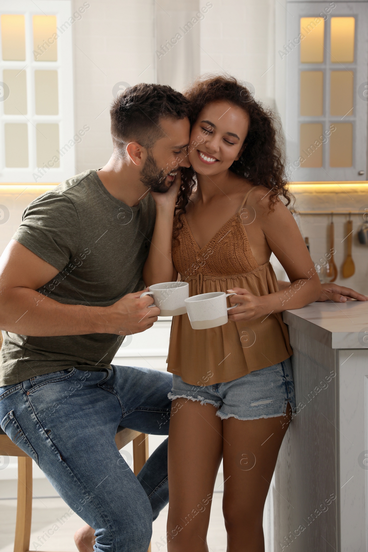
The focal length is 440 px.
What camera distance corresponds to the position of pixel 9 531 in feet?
6.44

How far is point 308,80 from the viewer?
249 cm

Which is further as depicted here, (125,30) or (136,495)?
(125,30)

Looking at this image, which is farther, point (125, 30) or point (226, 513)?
point (125, 30)

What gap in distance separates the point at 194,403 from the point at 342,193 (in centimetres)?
210

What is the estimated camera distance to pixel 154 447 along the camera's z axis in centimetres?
240

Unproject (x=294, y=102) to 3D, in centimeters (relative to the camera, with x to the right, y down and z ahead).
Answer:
(62, -98, 250)

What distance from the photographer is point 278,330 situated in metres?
1.15

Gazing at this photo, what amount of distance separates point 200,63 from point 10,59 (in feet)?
3.40

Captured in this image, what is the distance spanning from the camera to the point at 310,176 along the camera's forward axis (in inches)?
101

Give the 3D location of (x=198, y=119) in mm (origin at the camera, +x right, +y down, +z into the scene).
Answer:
(39, -429, 1219)

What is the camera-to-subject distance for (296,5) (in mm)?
2463

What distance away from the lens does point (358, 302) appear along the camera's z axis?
121 cm

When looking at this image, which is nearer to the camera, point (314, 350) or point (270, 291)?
point (314, 350)

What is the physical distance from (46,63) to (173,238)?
1701 mm

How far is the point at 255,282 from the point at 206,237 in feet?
0.59

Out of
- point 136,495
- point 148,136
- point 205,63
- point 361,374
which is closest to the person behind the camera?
point 361,374

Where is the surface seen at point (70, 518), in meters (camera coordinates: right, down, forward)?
(-0.53, 1.14, 2.09)

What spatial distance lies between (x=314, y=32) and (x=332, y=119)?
0.49 meters

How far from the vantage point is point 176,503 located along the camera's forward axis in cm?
109

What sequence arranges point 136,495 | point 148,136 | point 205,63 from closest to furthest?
point 136,495, point 148,136, point 205,63

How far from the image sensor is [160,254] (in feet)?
4.05

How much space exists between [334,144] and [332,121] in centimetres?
13
